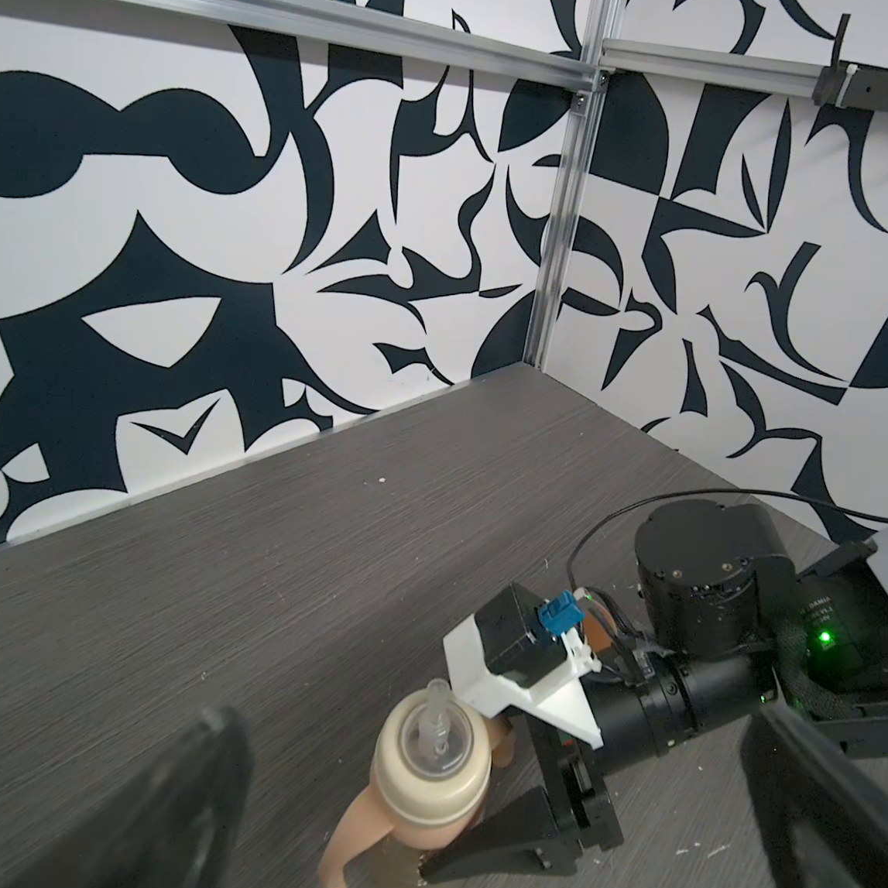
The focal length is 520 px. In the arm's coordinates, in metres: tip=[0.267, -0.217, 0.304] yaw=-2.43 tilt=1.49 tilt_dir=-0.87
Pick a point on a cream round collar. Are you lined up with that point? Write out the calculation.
Cream round collar: at (429, 786)
Going straight down, the gripper lands: below the picture
Gap right in the picture ≈ -0.004 m
Gap up in the picture ≈ 0.075 m
Picture right, in the arm's axes = (cos(yaw), sin(yaw)) = (cos(-2.43), sin(-2.43)) = (-0.757, -0.653)
Picture up, in the arm's axes = (-sin(yaw), cos(yaw)) = (0.653, -0.757)
Move = gap right × picture right + gap up × picture up = -0.004 × (-0.757, -0.653) + 0.075 × (0.653, -0.757) = (0.052, -0.054) m
Target = tip + move = (0.267, -0.217) + (0.052, -0.054) = (0.319, -0.271) m
Length of the move = √(0.052² + (-0.054)²) = 0.075 m
Lined up (within 0.02 m)? 0.075 ≥ 0.02, so no
